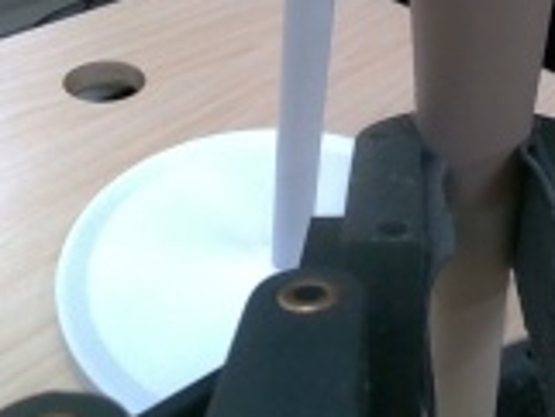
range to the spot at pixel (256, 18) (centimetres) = 57.2
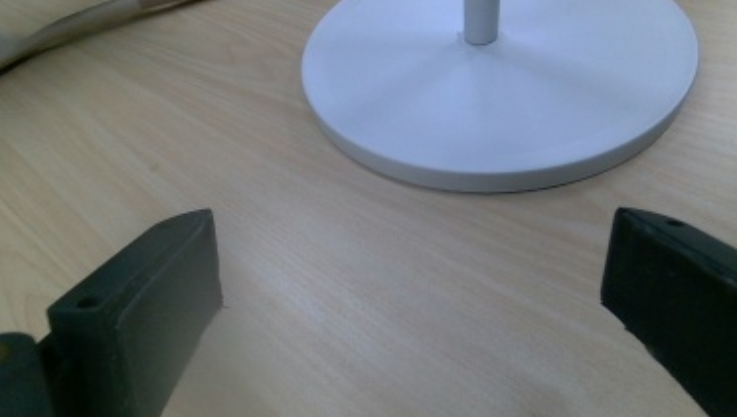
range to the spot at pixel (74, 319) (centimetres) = 5.9
